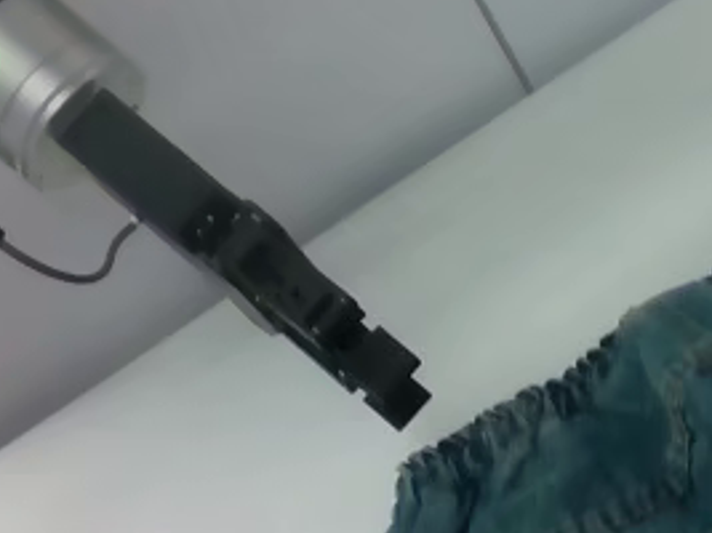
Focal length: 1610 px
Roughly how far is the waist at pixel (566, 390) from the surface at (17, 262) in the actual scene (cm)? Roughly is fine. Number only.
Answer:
38
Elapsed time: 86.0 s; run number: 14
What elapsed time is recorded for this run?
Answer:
86.0 s
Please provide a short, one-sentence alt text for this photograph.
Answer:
A black robotic gripper is positioned near a piece of blue fabric on a white surface.
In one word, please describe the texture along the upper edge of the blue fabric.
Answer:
Ruffled
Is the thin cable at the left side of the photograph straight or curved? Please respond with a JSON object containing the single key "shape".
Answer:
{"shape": "curved"}
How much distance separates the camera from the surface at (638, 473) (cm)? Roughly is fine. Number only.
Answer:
49
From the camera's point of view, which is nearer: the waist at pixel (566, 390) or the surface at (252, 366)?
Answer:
waist at pixel (566, 390)
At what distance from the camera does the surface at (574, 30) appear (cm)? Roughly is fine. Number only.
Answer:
87
